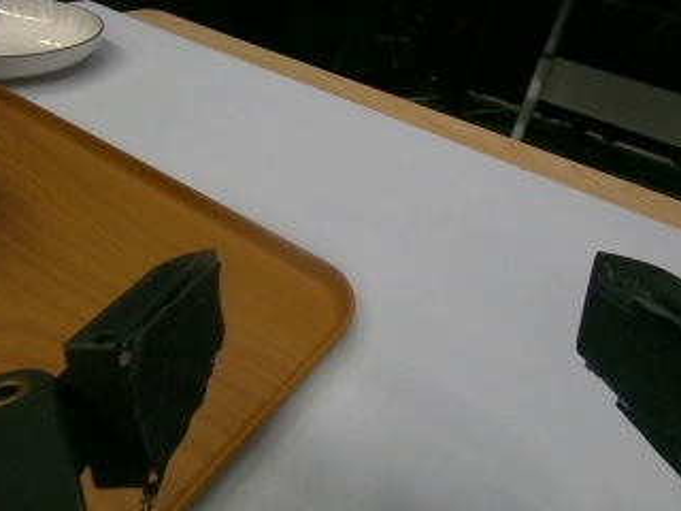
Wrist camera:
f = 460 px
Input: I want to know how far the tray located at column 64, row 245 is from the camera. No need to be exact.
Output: 10 inches
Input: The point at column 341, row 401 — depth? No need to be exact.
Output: 8 inches
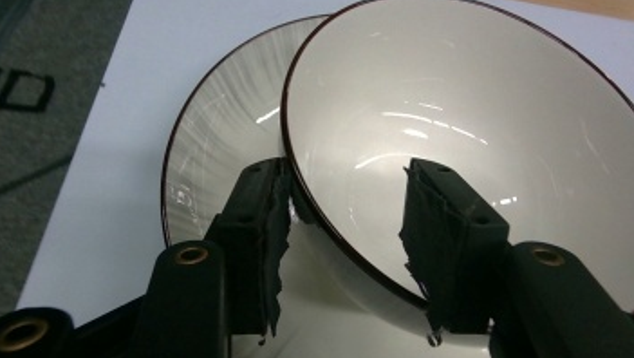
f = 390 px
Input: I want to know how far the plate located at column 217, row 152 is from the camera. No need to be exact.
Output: 6 inches
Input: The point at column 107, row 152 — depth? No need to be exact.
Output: 6 inches
